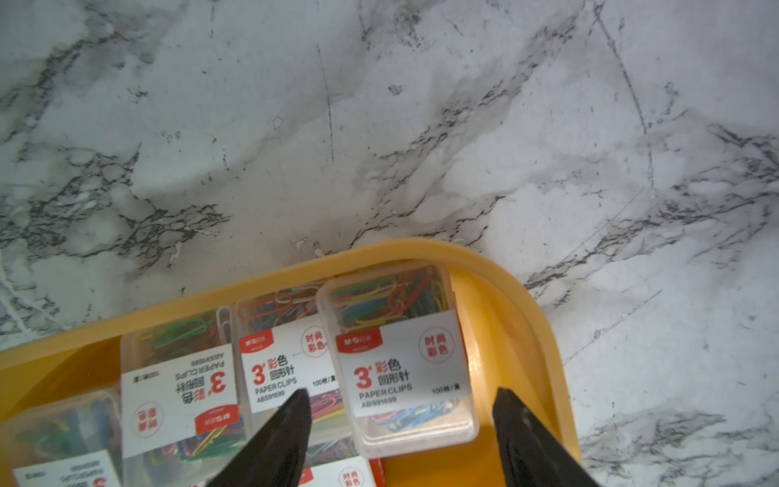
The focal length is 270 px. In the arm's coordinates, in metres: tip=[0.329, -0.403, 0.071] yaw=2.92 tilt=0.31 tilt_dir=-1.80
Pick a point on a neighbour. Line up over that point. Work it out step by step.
Neighbour: pixel (286, 367)
Going straight down, the gripper lands at: (398, 391)
Gap right in the picture ≈ -0.047 m
Gap up in the picture ≈ 0.001 m
Picture right, in the arm's axes = (cos(yaw), sin(yaw)) = (cos(2.92), sin(2.92)) = (-0.976, 0.220)
Picture up, in the arm's axes = (-sin(yaw), cos(yaw)) = (-0.220, -0.976)
Move = gap right × picture right + gap up × picture up = -0.047 × (-0.976, 0.220) + 0.001 × (-0.220, -0.976) = (0.046, -0.011) m
New position = tip + move = (0.329, -0.403) + (0.046, -0.011) = (0.375, -0.414) m
Distance to move = √(0.046² + (-0.011)²) = 0.047 m
Lined up to begin with (within 0.02 m)? 0.047 ≥ 0.02, so no
